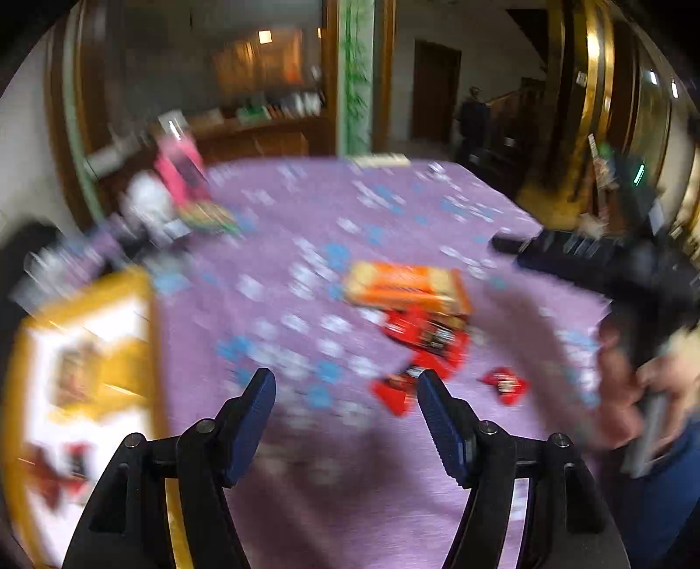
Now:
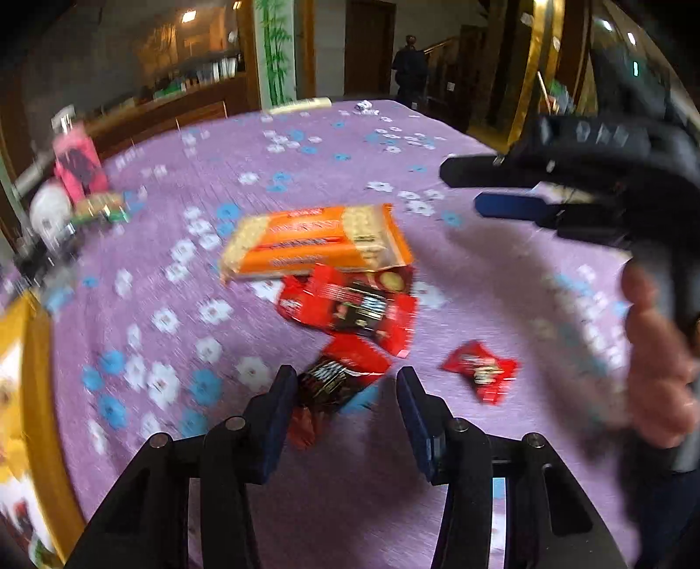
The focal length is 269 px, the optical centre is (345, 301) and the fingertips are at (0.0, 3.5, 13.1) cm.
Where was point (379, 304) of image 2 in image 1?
[446, 334]
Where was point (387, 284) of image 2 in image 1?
[453, 323]
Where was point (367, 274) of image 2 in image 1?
[442, 315]
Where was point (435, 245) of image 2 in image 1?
[485, 302]
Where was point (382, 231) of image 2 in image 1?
[453, 289]
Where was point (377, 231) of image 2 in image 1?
[451, 289]
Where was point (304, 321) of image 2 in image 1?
[401, 339]
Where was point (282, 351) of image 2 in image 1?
[384, 356]
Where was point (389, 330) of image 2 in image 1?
[451, 352]
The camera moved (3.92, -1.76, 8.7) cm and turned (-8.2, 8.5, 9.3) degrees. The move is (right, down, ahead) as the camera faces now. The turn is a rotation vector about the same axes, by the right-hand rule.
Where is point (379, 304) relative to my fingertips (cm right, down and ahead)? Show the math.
Match in image 1: (446, 334)
Lens distortion: too large to triangulate
Estimated depth ~ 14.7 cm
Right of the camera = (x - centre x) * depth / focal length = (379 - 345) * 14.7 / 269 = 1.9 cm
Down from the camera = (y - centre y) * depth / focal length = (304 - 301) * 14.7 / 269 = 0.2 cm
Offset = (right, down, depth) - fingertips = (1.9, 0.2, 14.7) - (0.0, 3.5, 13.1) = (1.9, -3.3, 1.6) cm
Is that point where the fingertips would close? no
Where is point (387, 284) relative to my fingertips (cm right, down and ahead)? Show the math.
Match in image 1: (453, 323)
Lens distortion: too large to triangulate
Estimated depth ~ 16.5 cm
Right of the camera = (x - centre x) * depth / focal length = (387 - 345) * 16.5 / 269 = 2.6 cm
Down from the camera = (y - centre y) * depth / focal length = (284 - 301) * 16.5 / 269 = -1.0 cm
Offset = (right, down, depth) - fingertips = (2.6, -1.0, 16.5) - (0.0, 3.5, 13.1) = (2.6, -4.5, 3.4) cm
Is that point where the fingertips would close? no
